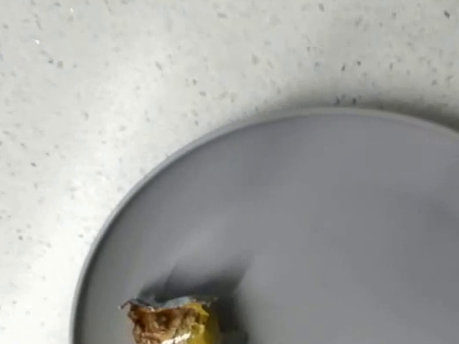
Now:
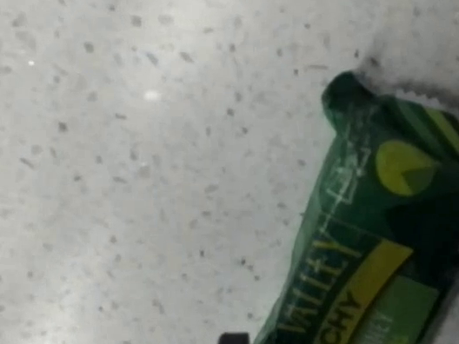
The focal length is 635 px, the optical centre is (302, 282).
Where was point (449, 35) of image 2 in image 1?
out of view
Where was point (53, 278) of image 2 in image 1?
out of view
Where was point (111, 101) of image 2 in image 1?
out of view
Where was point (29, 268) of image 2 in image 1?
out of view
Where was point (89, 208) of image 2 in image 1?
out of view
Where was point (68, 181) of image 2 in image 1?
out of view
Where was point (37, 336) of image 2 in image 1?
out of view
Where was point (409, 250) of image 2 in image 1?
out of view
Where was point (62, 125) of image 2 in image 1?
out of view
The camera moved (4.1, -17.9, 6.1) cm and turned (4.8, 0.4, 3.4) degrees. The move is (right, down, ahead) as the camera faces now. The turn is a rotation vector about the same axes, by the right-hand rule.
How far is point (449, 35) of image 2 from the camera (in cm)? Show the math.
Same point in image 1: out of view, so can't triangulate
Depth ~ 15.7 cm
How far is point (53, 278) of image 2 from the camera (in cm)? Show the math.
Same point in image 1: out of view, so can't triangulate
Depth ~ 18.5 cm
